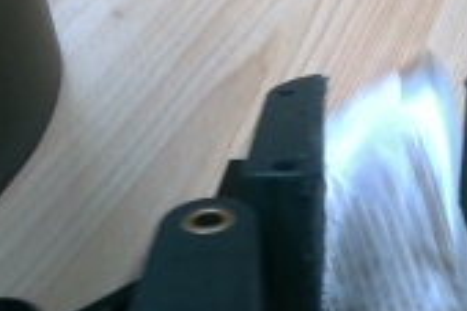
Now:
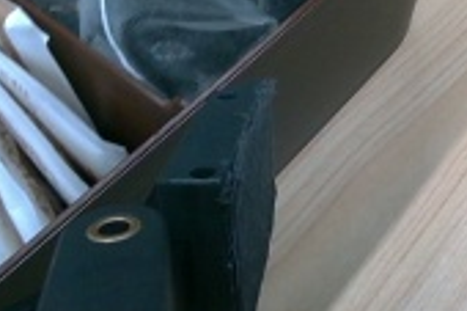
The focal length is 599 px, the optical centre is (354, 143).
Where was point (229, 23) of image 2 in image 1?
out of view
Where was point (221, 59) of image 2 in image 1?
out of view
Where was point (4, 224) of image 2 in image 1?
out of view
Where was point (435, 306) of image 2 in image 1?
out of view
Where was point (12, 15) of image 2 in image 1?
out of view
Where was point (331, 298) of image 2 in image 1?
out of view
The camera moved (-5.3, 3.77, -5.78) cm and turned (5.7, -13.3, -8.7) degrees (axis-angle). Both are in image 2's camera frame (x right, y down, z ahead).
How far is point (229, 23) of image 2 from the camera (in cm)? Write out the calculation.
Same point in image 1: out of view, so can't triangulate
Estimated depth ~ 12.9 cm
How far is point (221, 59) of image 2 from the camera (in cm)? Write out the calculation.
Same point in image 1: out of view, so can't triangulate
Estimated depth ~ 12.7 cm
